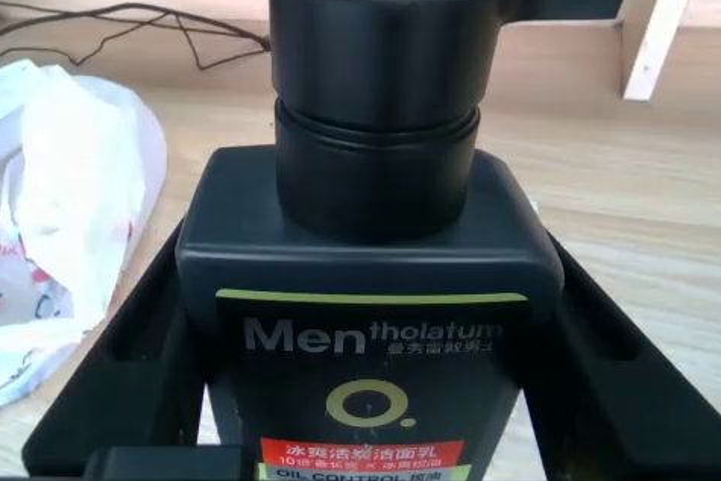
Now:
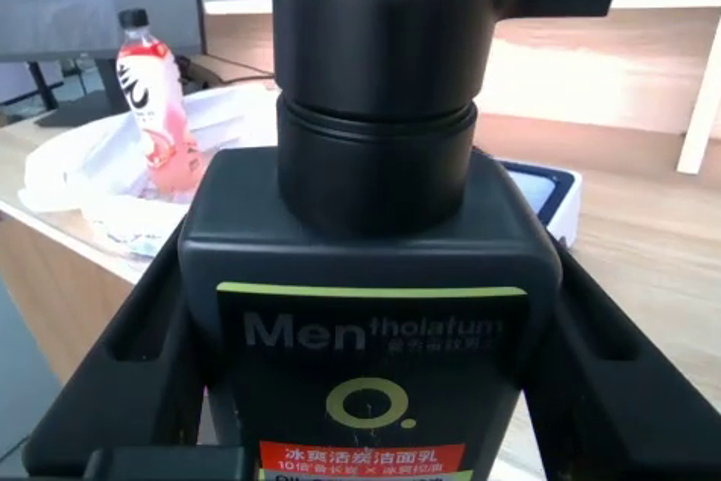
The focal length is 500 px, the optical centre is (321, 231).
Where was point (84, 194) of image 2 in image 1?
out of view
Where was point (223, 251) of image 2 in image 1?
moved
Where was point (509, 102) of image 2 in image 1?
hidden
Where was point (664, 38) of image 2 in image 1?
out of view
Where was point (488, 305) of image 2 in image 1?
on the gripper
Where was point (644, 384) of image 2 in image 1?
on the gripper
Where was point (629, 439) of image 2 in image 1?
on the gripper
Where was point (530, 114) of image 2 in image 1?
hidden
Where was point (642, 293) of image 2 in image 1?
hidden
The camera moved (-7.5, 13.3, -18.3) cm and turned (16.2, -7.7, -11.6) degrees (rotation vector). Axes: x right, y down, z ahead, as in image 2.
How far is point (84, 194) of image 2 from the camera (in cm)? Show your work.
Match in image 1: out of view, so can't triangulate
Estimated depth ≈ 56.4 cm
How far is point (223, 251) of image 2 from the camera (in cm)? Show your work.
Match in image 1: it moved, so can't triangulate
Estimated depth ≈ 8.2 cm
